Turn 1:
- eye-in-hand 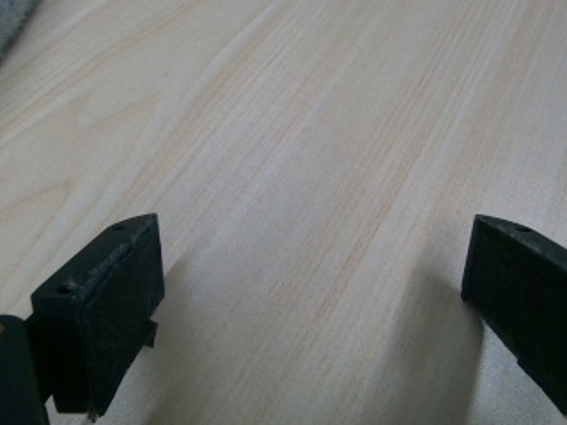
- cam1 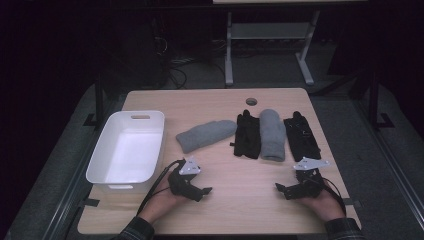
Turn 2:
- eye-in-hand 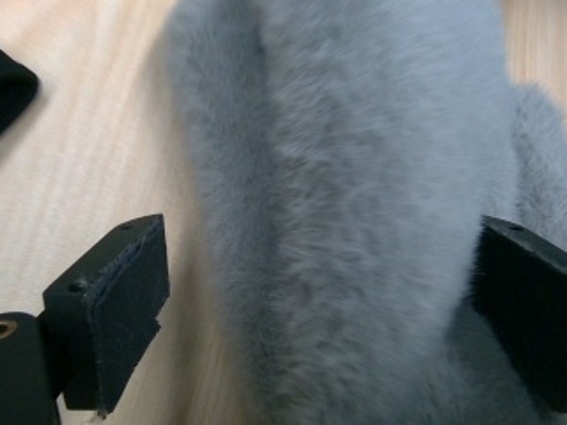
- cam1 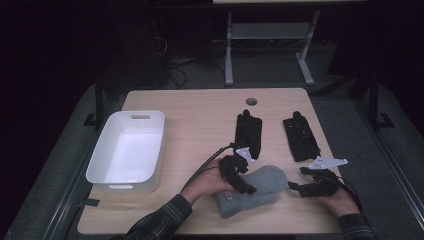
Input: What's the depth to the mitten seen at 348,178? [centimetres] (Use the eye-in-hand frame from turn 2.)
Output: 7.8 cm
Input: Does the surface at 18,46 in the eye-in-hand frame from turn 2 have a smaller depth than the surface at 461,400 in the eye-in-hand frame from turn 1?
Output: no
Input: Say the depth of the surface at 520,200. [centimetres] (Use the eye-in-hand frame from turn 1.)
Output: 11.9 cm
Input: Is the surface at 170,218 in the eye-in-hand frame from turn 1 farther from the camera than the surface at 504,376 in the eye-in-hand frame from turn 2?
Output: yes
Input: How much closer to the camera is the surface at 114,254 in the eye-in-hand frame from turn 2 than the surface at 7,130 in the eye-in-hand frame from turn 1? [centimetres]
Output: 5.6 cm
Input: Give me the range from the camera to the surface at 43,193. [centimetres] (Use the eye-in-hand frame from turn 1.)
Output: 11.8 cm
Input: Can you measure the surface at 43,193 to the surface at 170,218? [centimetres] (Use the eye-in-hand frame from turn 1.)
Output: 4.2 cm
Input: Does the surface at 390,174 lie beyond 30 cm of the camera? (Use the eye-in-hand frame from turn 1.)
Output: no
